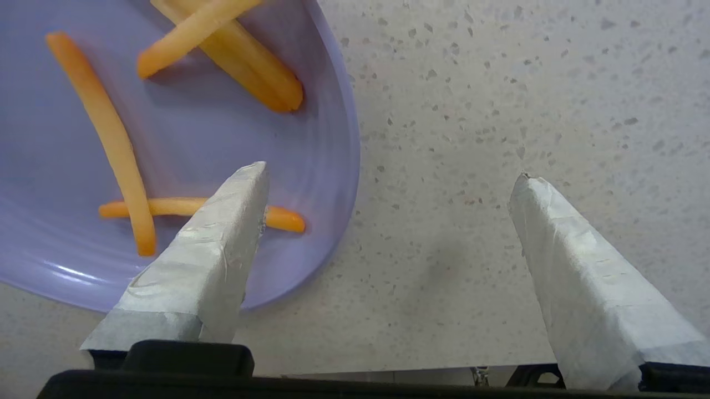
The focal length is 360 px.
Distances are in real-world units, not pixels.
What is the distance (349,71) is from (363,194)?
2.27 inches

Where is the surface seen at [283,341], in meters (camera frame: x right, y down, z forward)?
(-0.050, 0.096, 0.247)

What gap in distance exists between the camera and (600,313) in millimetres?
77

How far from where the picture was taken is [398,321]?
23.0 cm

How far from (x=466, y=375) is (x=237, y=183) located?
0.237 metres

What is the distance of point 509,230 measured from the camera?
181 mm

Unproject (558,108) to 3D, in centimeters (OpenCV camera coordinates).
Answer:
(8.1, -3.7, 14.2)

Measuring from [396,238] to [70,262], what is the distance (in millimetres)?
167

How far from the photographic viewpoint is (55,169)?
0.519 ft

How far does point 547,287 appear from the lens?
3.96 inches

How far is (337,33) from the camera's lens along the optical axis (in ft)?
0.419

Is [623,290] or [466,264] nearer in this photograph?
[623,290]

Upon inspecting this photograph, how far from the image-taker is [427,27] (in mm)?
126

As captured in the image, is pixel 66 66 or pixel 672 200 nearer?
pixel 66 66

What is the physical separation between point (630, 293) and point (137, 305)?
105 millimetres

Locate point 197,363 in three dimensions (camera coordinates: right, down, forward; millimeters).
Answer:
(-27, 27, 60)

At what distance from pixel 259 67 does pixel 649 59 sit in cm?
14.2

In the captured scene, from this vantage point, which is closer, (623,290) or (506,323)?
(623,290)

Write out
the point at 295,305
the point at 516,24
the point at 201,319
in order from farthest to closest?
the point at 295,305
the point at 516,24
the point at 201,319

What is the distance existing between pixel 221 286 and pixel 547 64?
0.134m

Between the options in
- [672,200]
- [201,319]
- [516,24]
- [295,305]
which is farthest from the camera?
[295,305]

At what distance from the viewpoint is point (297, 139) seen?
14.7 centimetres

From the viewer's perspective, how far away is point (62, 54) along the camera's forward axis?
12.8 centimetres
